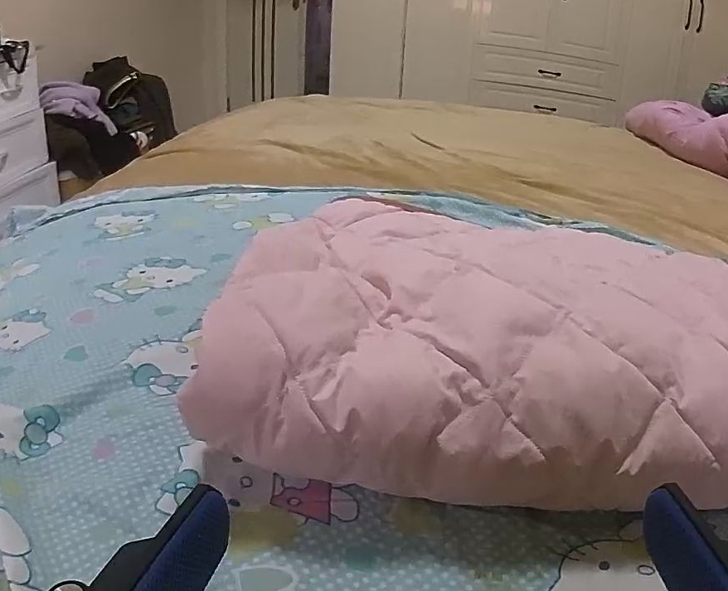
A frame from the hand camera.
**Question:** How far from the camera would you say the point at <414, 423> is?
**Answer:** around 9.4in

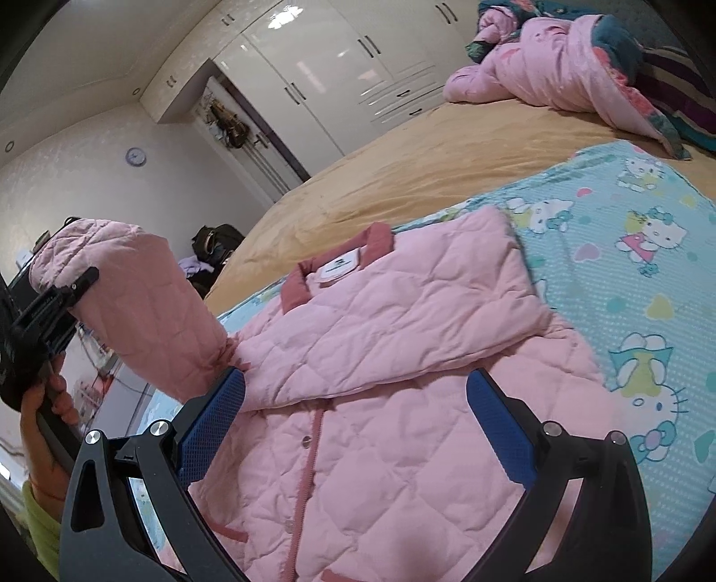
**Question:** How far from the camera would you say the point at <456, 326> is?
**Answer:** around 9.3in

